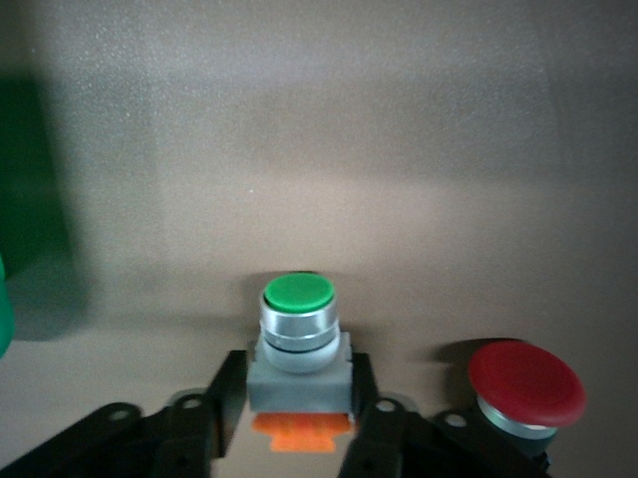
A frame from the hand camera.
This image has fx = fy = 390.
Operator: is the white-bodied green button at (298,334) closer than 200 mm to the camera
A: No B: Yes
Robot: B
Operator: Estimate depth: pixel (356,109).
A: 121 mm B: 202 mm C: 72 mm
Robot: A
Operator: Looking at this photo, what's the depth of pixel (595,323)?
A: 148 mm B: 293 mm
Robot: A
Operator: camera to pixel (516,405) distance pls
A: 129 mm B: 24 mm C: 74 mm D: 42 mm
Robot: A
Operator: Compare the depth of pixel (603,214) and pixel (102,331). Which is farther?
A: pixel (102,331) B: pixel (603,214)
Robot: A
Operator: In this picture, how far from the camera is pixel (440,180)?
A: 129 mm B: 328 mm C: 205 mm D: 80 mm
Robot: A
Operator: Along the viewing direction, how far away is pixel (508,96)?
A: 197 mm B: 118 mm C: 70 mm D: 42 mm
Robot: B
